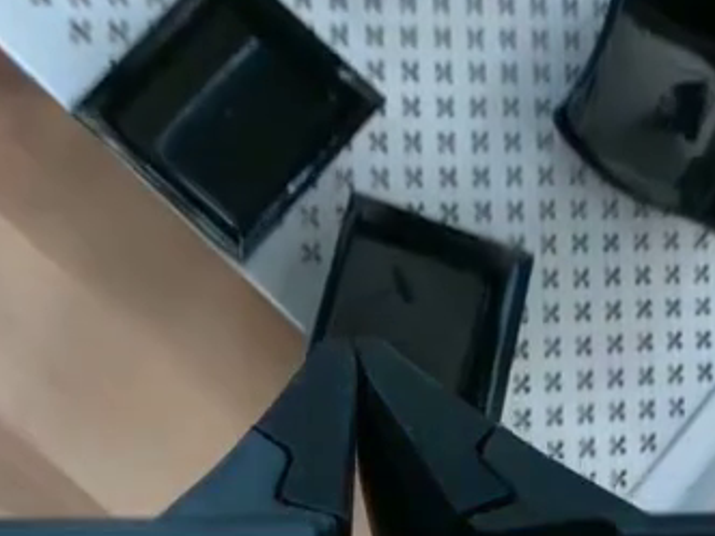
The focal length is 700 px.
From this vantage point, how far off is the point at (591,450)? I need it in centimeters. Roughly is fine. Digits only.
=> 24
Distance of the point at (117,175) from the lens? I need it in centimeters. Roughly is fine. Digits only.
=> 21
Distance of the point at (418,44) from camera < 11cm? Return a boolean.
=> False
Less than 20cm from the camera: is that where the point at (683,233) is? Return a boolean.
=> False
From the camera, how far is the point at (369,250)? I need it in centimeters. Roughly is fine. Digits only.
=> 22
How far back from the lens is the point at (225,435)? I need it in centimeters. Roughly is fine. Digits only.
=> 21
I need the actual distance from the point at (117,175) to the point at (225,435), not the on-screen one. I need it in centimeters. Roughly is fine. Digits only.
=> 9
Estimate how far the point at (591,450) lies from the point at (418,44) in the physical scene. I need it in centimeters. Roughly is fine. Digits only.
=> 14
